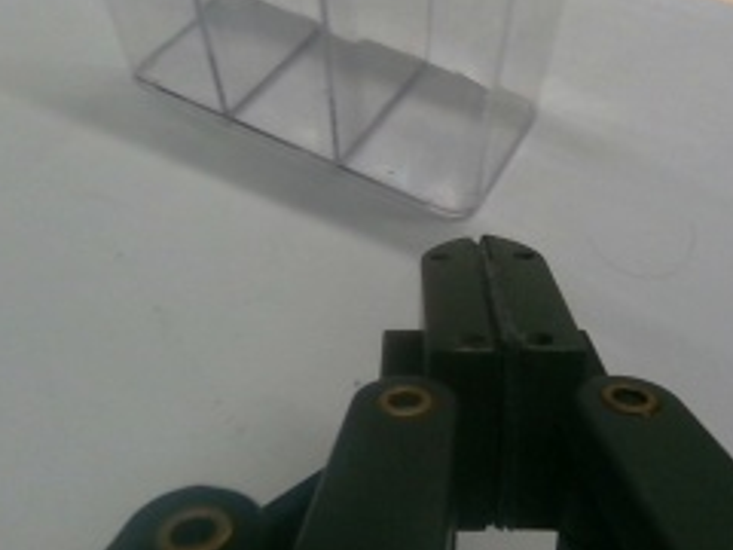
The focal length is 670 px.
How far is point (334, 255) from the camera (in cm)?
18.5
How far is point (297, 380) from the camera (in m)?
0.163
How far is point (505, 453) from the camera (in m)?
0.079
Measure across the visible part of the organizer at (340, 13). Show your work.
Physical size ~ 13.4 cm
Edge pixels: (126, 51), (548, 51)
Apparent size = 548 - 126 = 422 px
